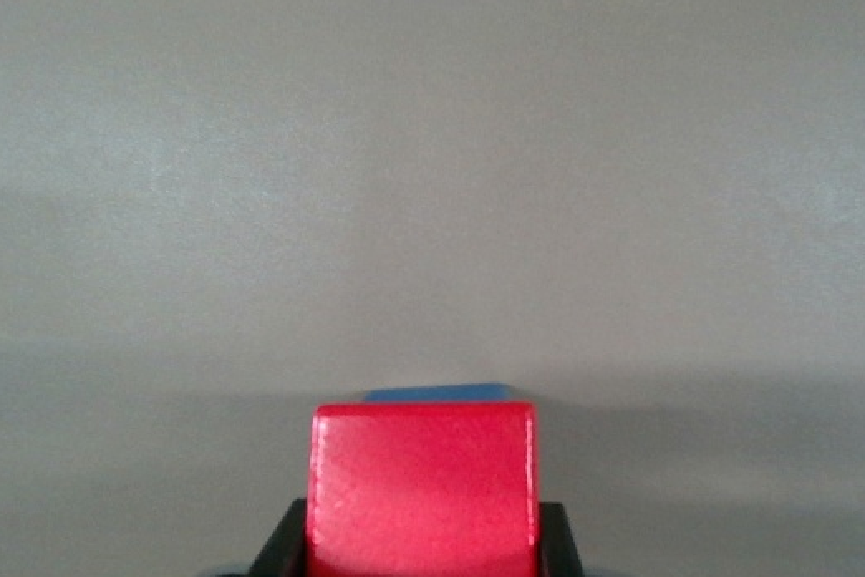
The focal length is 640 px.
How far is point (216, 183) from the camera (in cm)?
23.4
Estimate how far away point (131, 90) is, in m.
0.23
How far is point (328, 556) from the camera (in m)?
0.13
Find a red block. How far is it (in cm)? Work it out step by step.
Pixel: (421, 521)
Opposite edges: (307, 521), (537, 521)
Span in the image = 537 − 307 = 230 px
True span ≈ 4.9 cm
Depth = focal length × true span / span in the image = 640 × 4.9 / 230 = 13.6 cm
